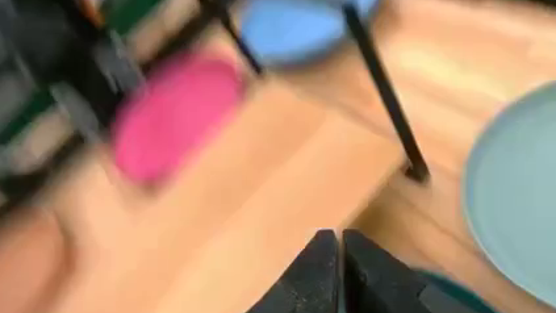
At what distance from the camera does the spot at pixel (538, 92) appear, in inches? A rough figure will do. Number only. 13
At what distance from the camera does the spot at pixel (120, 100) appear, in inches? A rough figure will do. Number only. 25
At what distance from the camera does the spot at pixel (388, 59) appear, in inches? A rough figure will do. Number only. 18
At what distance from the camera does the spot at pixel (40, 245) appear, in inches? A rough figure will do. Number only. 21
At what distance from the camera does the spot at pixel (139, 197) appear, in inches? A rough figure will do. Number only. 20
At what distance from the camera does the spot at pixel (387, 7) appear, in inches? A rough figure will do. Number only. 20
